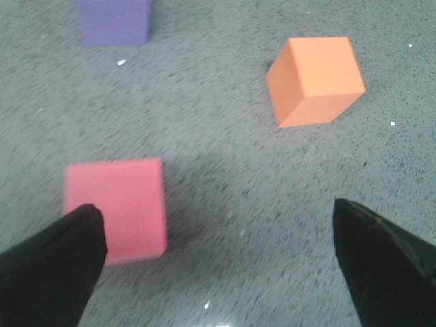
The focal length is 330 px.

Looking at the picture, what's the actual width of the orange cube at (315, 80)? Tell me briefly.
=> 8.4 centimetres, roughly.
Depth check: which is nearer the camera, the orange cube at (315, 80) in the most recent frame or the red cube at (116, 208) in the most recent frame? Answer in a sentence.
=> The closer one is the red cube.
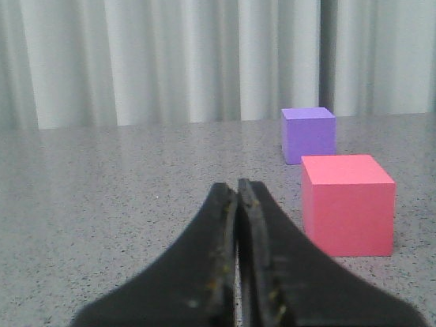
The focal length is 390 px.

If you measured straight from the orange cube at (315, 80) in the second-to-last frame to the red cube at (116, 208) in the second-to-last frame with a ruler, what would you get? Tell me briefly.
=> 18.7 centimetres
